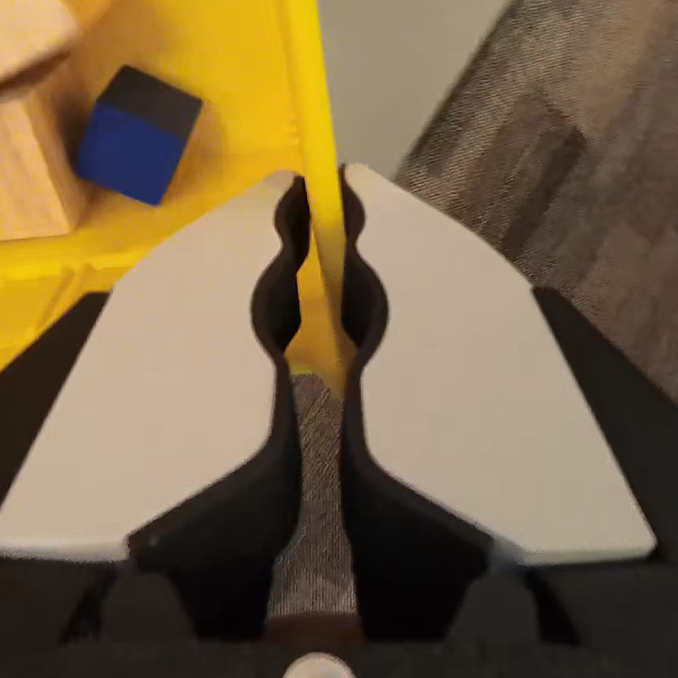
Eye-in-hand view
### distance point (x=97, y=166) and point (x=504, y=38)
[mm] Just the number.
1267

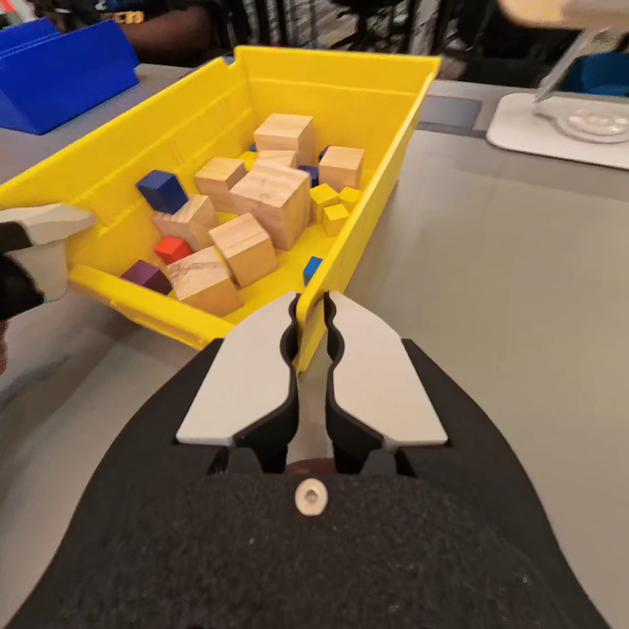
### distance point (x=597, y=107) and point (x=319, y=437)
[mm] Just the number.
554

